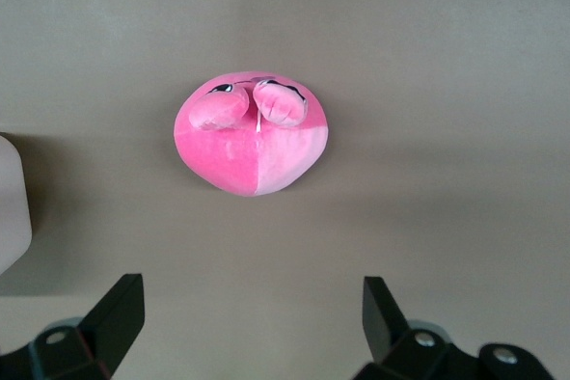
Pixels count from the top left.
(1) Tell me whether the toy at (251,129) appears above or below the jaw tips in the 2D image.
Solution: Above
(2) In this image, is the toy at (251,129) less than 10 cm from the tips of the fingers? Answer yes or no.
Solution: No
